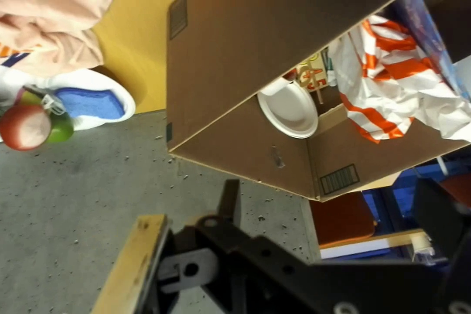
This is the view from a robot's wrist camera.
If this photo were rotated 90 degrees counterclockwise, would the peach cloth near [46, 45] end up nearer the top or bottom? bottom
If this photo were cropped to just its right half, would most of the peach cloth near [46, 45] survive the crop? no
